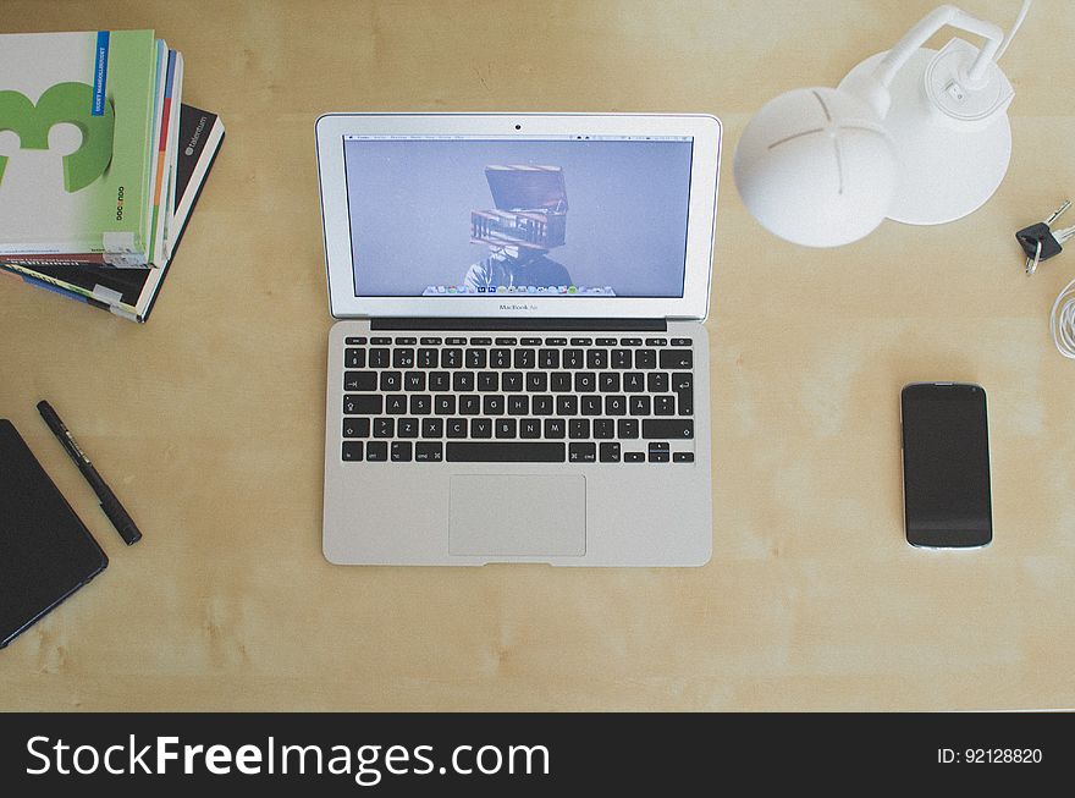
Prompt: From this photo, how wide is the black smartphone seen at (946, 466)? Use cm.
Response: 6.7

Prompt: I need the length of the black keyboard key seen at (505, 452). Use cm.
Response: 9.0

Prompt: Figure out the length of the laptop keyboard seen at (517, 400). Use cm.
Response: 27.6

Prompt: Sanity check: how long is the black smartphone seen at (946, 466) really? Use cm.
Response: 12.9

Prompt: Jaw opening for the black pen seen at (92, 477)? Use cm.
Response: 1.0

Prompt: Quick check: width of the notebook seen at (518, 337)? Use cm.
Response: 29.3

Prompt: How long is the black pen seen at (92, 477) from one end to the other? Use cm.
Response: 13.4

